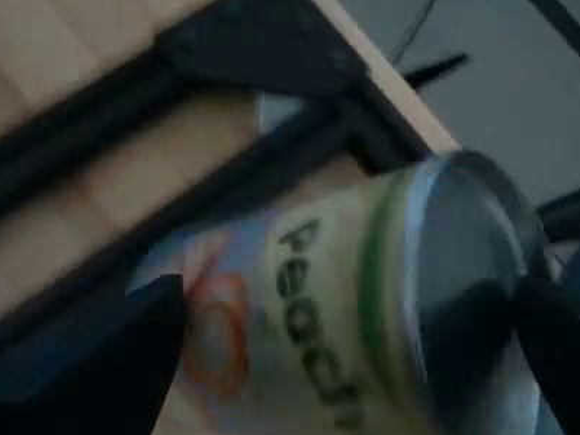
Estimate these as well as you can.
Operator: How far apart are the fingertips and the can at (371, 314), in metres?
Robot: 0.025 m
